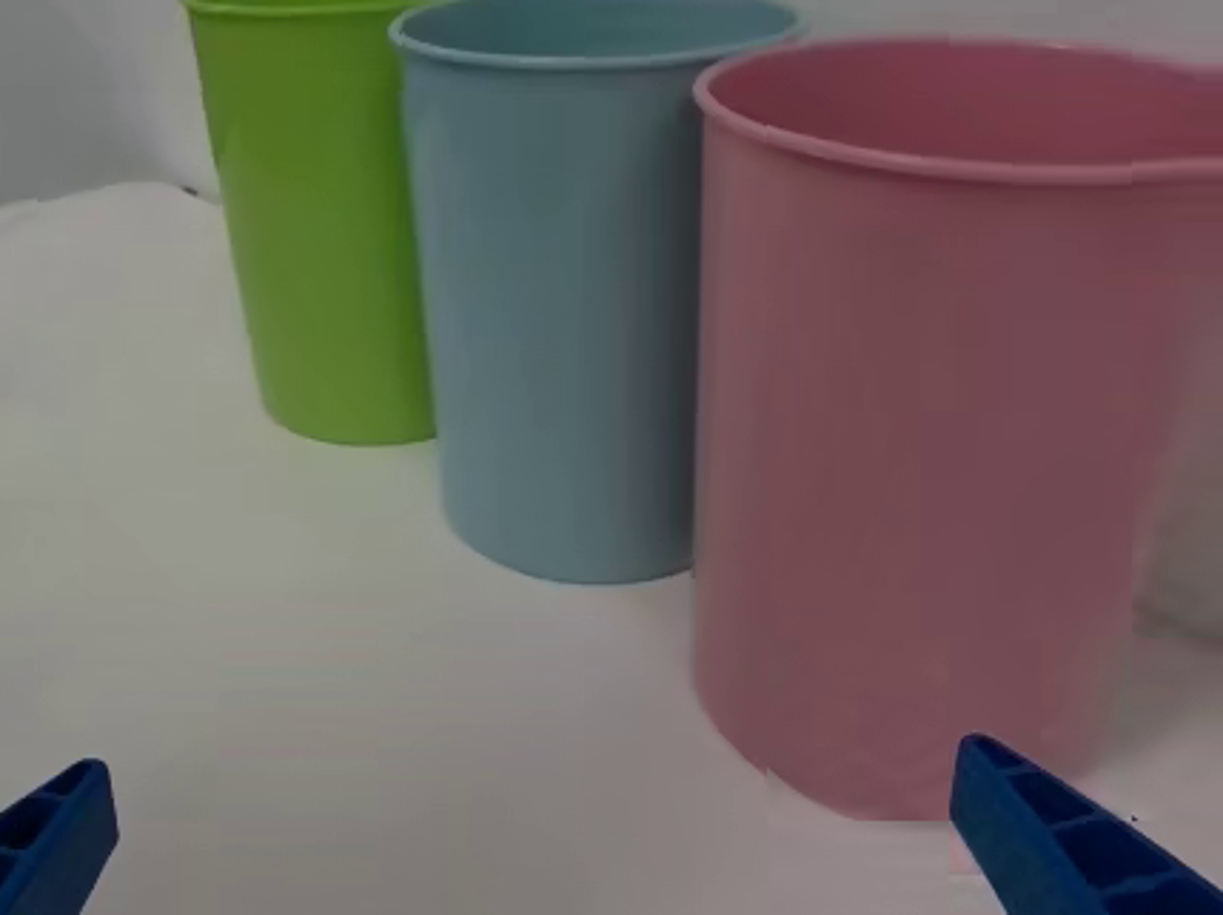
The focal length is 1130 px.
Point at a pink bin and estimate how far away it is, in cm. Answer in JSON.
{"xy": [945, 357], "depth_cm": 28.6}
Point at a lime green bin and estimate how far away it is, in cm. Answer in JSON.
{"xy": [303, 98], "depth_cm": 50.1}
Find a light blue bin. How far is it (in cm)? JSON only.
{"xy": [554, 186], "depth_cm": 39.6}
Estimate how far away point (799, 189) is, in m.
0.286
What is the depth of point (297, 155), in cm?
51.6
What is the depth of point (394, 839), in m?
0.373
